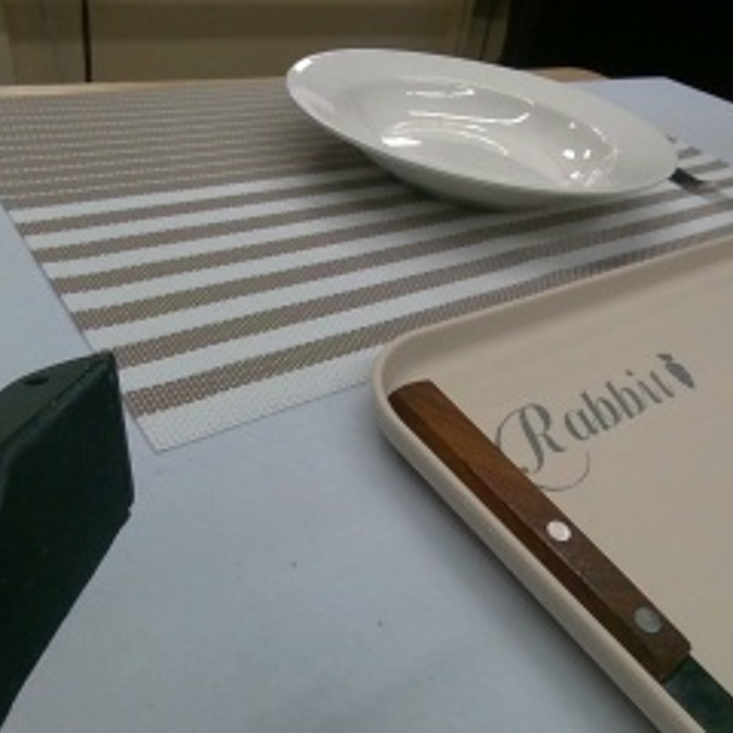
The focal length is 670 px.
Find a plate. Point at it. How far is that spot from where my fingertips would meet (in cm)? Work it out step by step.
Where the fingertips would meet: at (443, 378), depth ≈ 11.2 cm
Plate: at (481, 129), depth ≈ 42.0 cm
Forward = object depth - fingertip depth = 42.0 - 11.2 = 30.8 cm
Right of the fingertips ≈ 5.1 cm
Down from the fingertips ≈ -15.2 cm
Total distance = √(forward² + right² + down²) = √(30.8² + 5.1² + (-15.2)²) = 34.7 cm
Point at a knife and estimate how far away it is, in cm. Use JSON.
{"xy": [435, 419], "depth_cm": 18.5}
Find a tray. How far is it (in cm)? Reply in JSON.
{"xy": [624, 377], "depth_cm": 23.9}
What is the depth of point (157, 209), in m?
0.288
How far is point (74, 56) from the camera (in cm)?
135.2
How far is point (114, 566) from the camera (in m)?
0.151
